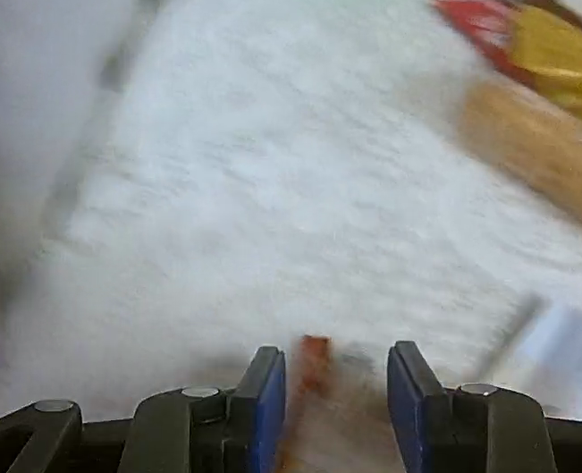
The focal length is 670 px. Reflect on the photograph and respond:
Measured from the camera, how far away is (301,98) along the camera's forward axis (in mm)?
261

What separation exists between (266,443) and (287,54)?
204 millimetres

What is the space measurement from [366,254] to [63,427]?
5.72 inches

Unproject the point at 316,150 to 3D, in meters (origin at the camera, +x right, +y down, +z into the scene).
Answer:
(0.009, -0.032, 0.244)

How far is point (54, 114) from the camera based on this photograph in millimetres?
176

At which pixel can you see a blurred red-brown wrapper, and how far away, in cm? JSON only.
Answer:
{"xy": [316, 371], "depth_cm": 18.6}

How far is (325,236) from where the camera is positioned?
0.721 feet

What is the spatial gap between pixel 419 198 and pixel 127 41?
0.435ft

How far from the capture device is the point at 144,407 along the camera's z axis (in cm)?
9.6

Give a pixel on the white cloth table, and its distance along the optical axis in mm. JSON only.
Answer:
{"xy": [298, 147], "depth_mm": 243}

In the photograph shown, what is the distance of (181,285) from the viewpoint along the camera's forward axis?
194 millimetres

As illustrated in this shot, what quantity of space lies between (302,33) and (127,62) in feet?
0.28

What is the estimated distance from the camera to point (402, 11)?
1.072 feet

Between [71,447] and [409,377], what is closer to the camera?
[71,447]

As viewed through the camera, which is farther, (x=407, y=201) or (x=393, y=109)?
(x=393, y=109)

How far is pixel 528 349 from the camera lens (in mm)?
211

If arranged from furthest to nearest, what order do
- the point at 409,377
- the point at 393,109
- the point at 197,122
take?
the point at 393,109, the point at 197,122, the point at 409,377

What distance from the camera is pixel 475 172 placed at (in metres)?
0.26

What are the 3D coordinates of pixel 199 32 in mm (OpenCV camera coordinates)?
(-39, -86, 272)
